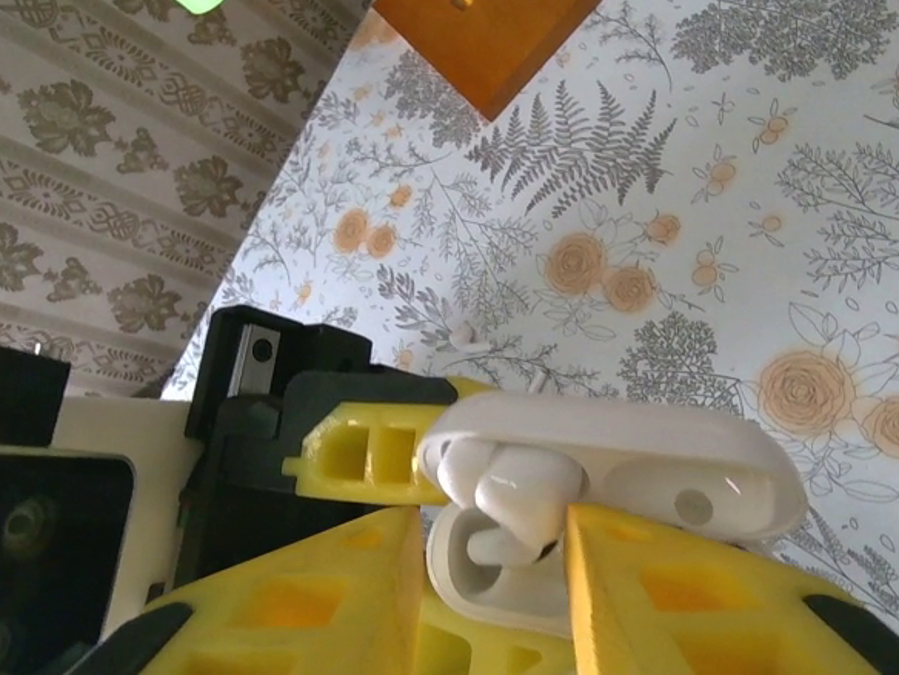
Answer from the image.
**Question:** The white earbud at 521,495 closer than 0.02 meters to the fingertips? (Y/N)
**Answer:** Y

